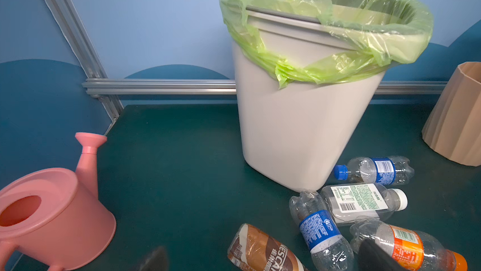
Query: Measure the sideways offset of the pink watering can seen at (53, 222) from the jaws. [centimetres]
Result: left 24.9 centimetres
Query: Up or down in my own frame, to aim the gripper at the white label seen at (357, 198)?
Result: down
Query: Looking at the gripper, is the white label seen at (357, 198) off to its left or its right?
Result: right
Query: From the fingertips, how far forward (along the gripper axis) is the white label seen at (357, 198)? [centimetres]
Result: 21.3 centimetres
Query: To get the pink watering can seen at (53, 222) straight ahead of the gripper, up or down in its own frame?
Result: down
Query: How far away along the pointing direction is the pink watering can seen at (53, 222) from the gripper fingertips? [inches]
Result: 4.2 inches
